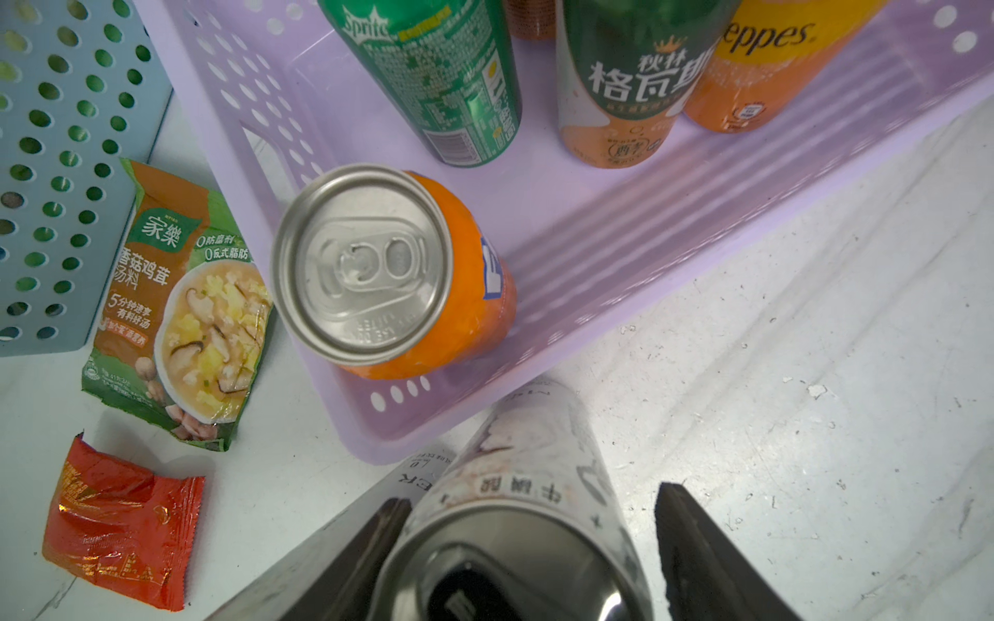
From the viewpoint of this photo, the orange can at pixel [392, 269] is 9.8cm away.
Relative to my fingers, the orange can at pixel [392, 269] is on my left.
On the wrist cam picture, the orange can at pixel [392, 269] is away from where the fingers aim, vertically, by 5.4cm up.
